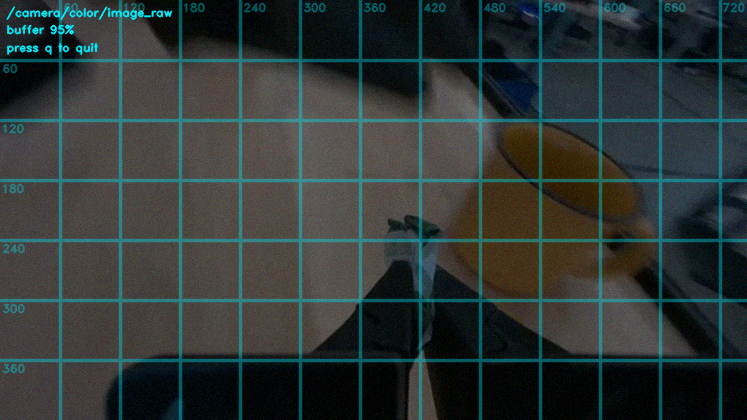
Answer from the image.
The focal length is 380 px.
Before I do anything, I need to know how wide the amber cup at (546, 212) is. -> 0.140 m
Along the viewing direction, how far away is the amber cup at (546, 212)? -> 0.235 m
